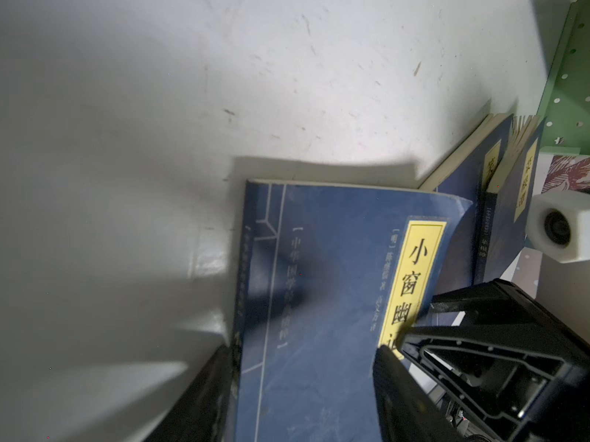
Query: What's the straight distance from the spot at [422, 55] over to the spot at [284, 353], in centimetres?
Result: 14.9 centimetres.
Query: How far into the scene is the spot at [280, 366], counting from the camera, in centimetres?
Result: 10.3 centimetres.
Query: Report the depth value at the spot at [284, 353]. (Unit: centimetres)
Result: 10.2 centimetres.
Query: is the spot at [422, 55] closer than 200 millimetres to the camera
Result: Yes.
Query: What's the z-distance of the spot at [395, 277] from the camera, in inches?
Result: 5.3 inches.
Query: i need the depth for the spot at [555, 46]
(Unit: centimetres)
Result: 31.9 centimetres.
